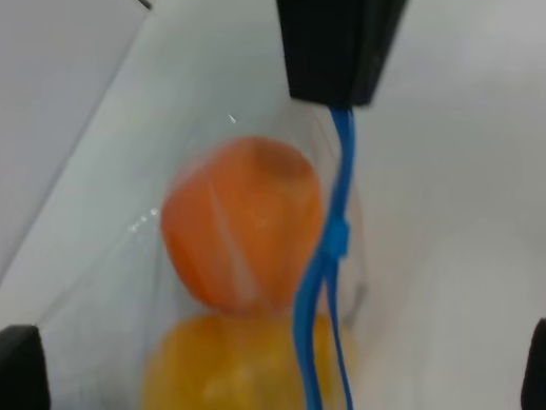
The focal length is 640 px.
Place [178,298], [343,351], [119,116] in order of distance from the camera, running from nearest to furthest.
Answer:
[343,351]
[178,298]
[119,116]

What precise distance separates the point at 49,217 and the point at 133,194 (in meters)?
0.089

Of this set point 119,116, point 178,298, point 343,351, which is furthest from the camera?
point 119,116

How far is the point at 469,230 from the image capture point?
11.40 inches

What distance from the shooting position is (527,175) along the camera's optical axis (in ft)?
0.930

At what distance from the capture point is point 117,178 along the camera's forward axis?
457 millimetres

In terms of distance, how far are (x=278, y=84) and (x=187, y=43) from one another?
4.33 inches

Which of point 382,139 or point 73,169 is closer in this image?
point 382,139

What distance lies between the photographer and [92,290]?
0.427 meters

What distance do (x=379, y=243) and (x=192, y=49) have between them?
22.8cm

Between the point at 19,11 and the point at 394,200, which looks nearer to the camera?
the point at 394,200

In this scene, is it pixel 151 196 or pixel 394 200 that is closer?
pixel 394 200

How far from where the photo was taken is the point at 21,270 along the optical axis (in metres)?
0.480

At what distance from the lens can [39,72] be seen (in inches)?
18.18

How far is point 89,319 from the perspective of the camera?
1.366ft

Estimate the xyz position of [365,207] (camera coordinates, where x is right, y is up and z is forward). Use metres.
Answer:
(0.047, -0.001, 0.326)

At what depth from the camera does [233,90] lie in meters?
0.420

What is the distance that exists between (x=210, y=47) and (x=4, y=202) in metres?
0.185

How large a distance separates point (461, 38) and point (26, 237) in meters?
0.344

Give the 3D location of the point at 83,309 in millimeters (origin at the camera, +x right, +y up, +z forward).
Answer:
(-125, -69, 423)

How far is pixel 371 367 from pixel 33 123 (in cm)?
31.2

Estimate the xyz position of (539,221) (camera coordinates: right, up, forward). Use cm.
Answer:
(11.3, -0.7, 27.3)

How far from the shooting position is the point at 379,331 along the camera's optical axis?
29.5 cm
